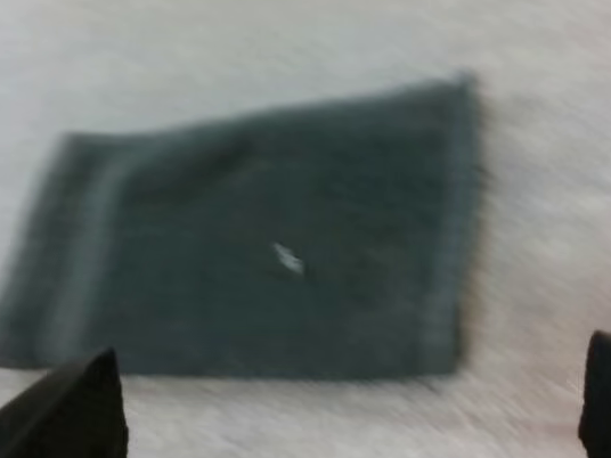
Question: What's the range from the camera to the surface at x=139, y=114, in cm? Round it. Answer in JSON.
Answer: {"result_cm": 43}

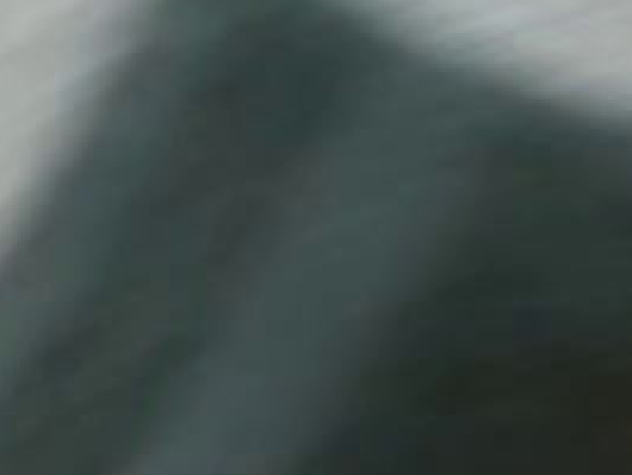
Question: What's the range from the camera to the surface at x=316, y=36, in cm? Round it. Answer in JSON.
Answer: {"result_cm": 24}

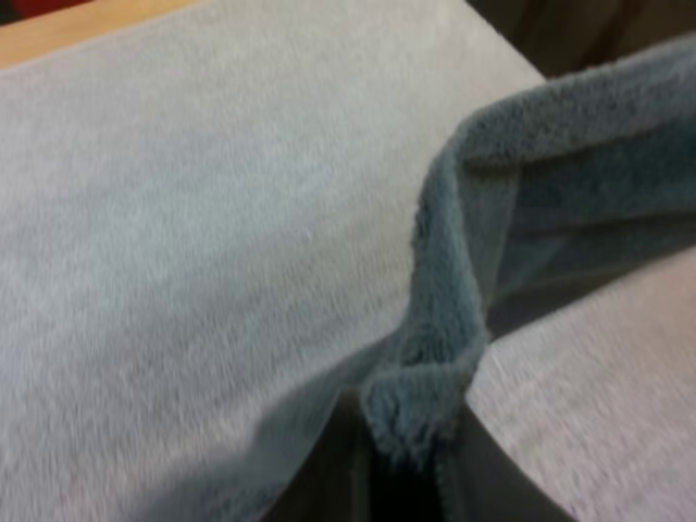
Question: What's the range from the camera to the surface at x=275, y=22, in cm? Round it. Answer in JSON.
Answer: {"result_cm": 43}

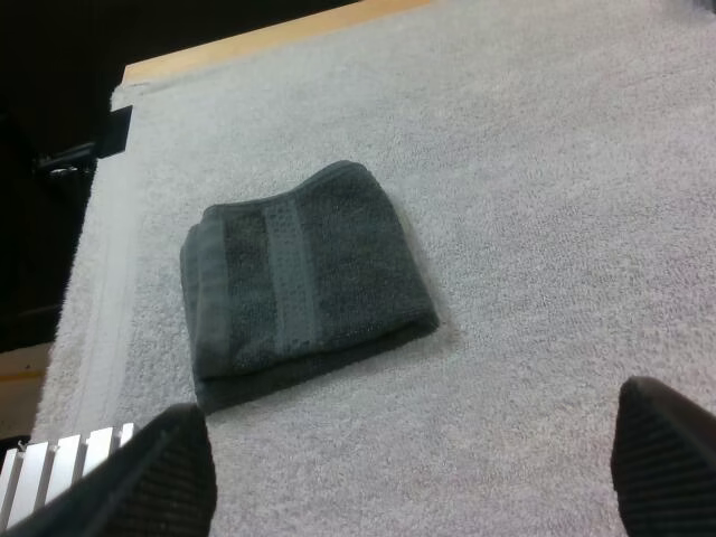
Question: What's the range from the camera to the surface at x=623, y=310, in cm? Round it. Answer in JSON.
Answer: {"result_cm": 32}

